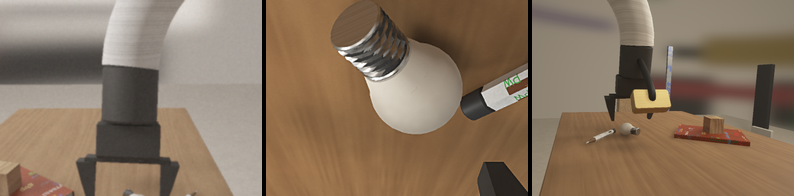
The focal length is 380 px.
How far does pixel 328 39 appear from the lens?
0.129 meters

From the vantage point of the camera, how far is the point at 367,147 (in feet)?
0.655

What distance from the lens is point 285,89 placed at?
15.4 centimetres

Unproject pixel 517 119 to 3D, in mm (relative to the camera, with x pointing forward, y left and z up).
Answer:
(177, -53, -10)

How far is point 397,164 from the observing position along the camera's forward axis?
219 mm

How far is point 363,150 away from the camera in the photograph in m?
0.204

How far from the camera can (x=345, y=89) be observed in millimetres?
154

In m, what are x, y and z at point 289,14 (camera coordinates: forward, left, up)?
(0.119, 0.034, 0.027)

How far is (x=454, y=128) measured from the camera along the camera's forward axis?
7.23 inches

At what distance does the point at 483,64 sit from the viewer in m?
0.143

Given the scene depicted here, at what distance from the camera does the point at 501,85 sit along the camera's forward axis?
0.143 metres
